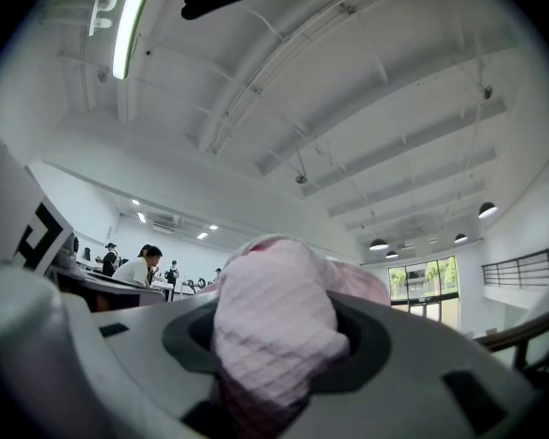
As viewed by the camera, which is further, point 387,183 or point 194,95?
point 387,183

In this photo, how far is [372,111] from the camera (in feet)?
5.501

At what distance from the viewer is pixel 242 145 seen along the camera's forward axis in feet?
8.100

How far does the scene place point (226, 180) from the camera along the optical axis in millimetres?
2549

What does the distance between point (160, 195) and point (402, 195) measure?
5.721 m

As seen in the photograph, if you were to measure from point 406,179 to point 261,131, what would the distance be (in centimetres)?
384.3

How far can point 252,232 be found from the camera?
8.857ft

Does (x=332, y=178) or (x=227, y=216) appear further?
(x=332, y=178)

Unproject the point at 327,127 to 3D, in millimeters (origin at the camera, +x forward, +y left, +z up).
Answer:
(1937, -840, 1469)

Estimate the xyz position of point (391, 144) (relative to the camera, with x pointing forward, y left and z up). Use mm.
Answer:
(2185, -2387, 1540)

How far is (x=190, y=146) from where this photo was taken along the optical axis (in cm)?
214.1

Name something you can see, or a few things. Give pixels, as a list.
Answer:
- pink cloth (272,321)

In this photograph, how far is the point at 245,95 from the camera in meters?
1.479

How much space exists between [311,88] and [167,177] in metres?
2.455

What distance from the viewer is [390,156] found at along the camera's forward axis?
228.6 centimetres

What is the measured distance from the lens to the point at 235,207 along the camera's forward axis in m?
2.570

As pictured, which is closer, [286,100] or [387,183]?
[286,100]

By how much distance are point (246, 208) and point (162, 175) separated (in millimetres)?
1572
